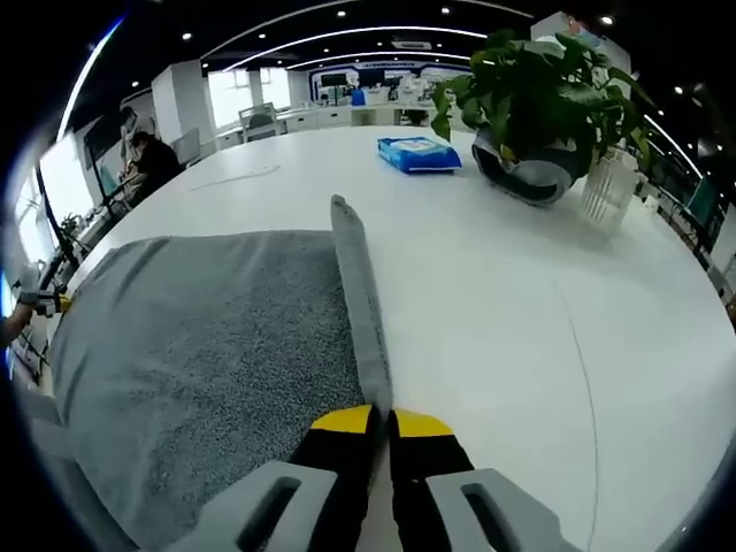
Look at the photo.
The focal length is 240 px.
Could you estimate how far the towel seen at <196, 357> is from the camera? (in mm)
139
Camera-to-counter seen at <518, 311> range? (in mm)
161
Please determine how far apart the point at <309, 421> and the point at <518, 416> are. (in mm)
117
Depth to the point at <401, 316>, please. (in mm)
163
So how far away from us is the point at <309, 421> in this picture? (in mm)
113
